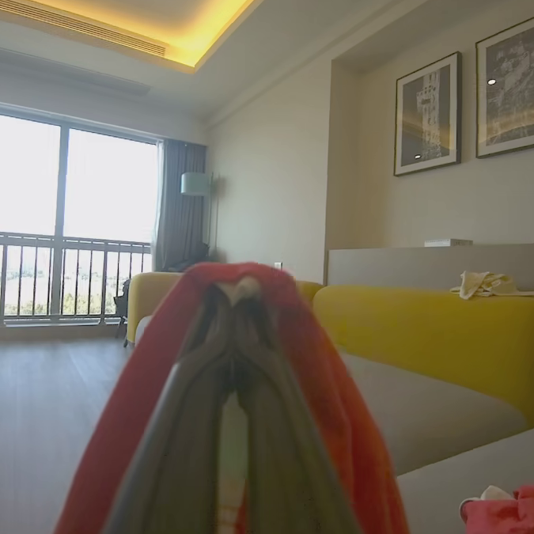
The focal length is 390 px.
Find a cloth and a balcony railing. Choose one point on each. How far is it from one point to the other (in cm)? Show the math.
Cloth: pixel (486, 283), depth: about 139.1 cm
Balcony railing: pixel (4, 278), depth: about 315.2 cm
Difference across the image: about 282.7 cm
Depth difference = 315.2 - 139.1 = 176.1 cm
Straight-line distance = sqrt(difference across the image^2 + depth difference^2) = sqrt(282.7^2 + 176.1^2) = 333.1 cm
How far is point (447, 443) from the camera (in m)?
0.940
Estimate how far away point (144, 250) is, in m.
3.756
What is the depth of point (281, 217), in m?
2.872
